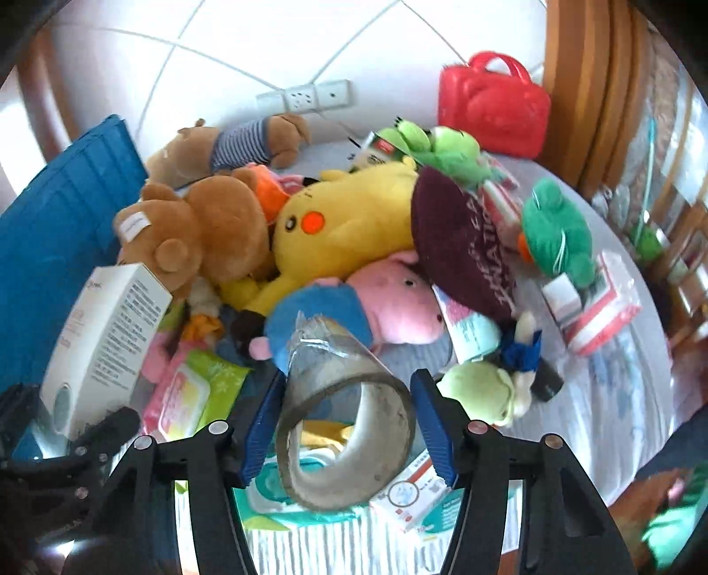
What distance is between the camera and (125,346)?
0.109 metres

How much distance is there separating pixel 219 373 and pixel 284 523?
6.40 inches

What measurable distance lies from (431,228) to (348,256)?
91 millimetres

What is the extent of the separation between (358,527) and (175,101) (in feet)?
3.235

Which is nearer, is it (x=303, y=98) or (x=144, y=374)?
(x=144, y=374)

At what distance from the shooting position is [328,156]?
60.3 centimetres

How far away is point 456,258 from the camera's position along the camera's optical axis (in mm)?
227

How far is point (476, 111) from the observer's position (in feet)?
1.602

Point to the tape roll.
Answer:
(350, 425)

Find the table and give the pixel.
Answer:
[620, 398]

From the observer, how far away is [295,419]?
91 mm

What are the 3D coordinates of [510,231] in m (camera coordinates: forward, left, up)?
(0.329, -0.228, 0.097)

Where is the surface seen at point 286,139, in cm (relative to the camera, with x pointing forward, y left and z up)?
(55.3, 14.8, 37.9)

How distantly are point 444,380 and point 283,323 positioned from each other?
15.5cm

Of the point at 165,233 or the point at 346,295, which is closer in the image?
the point at 165,233

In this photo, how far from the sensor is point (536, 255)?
26.9 cm

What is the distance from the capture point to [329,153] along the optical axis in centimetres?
61.5

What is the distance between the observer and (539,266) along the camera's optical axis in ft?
0.901

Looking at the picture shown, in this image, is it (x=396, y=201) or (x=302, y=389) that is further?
(x=396, y=201)
